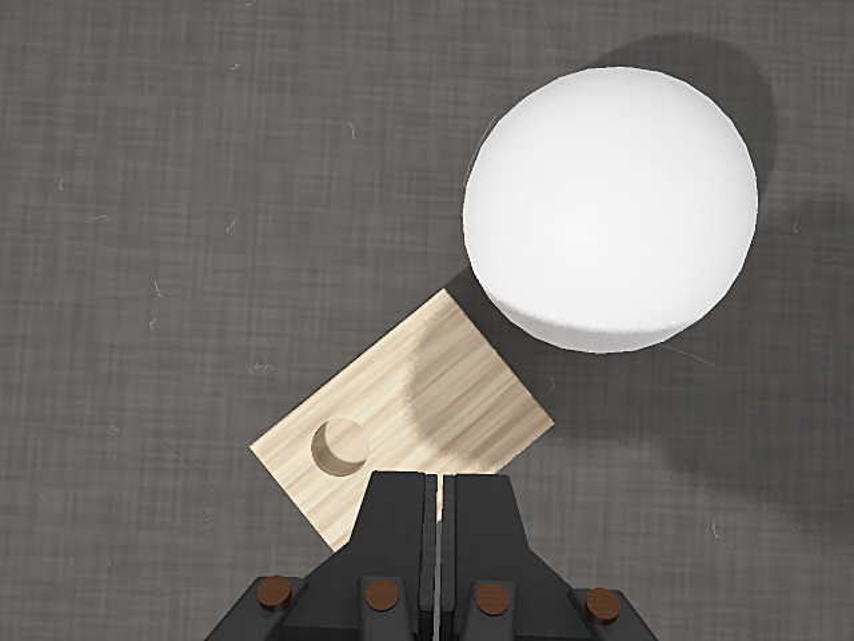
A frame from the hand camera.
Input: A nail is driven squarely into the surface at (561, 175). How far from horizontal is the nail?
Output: about 56 degrees
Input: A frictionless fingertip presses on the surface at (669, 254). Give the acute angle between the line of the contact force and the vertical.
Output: about 23 degrees
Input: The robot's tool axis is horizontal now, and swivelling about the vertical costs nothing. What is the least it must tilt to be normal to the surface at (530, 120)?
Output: about 39 degrees
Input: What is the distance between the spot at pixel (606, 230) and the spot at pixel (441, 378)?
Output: about 0.07 m
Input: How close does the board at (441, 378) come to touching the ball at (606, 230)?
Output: about 0.01 m
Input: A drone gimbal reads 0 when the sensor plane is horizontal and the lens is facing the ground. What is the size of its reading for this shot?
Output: about 3 degrees
